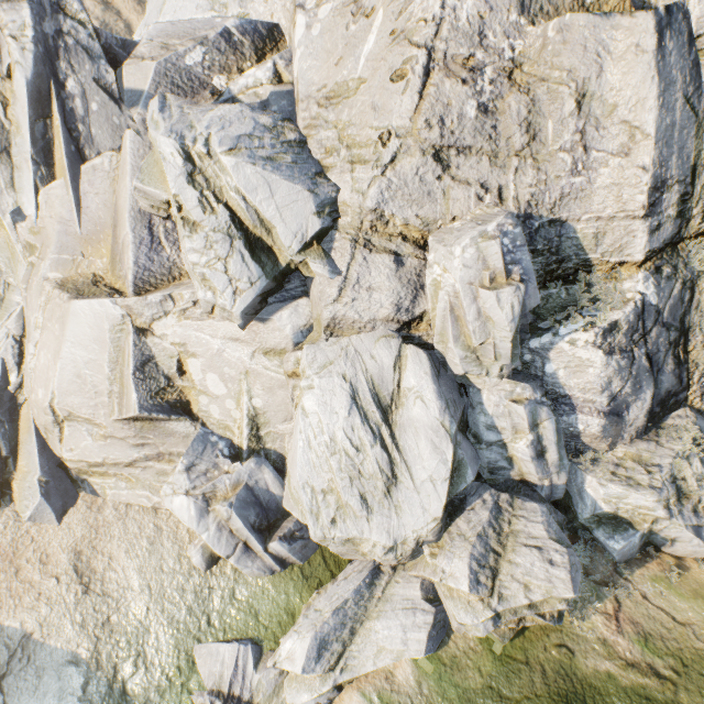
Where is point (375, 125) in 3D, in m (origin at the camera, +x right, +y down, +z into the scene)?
(0.62, -5.91, 9.20)

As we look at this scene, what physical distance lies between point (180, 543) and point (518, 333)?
12625 millimetres

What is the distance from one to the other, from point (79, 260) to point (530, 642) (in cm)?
1749

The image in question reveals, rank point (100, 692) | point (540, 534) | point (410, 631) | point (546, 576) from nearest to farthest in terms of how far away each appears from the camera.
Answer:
point (546, 576) < point (540, 534) < point (410, 631) < point (100, 692)

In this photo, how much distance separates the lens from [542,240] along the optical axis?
934 centimetres

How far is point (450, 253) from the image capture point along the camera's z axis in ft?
28.1

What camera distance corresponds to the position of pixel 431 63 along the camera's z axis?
8656 millimetres

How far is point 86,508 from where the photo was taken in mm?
12555

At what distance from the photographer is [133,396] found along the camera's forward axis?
11.5m

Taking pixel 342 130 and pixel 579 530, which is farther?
pixel 579 530

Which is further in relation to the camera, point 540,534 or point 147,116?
point 147,116

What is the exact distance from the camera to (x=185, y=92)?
1066cm

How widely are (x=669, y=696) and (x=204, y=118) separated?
60.4 ft

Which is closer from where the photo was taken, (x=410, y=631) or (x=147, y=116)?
(x=410, y=631)

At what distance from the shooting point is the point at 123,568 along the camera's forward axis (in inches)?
463

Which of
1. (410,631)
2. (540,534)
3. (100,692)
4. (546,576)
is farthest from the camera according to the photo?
(100,692)

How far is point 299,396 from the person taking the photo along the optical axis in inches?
432

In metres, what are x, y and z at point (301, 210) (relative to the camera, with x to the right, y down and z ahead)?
(-1.35, -3.80, 9.46)

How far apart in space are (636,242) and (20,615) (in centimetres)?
2101

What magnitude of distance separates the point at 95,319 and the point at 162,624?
32.4 feet

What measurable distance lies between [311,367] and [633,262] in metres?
8.86

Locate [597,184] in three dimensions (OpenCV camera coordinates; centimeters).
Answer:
(606, -414, 868)

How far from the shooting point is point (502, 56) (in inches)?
337
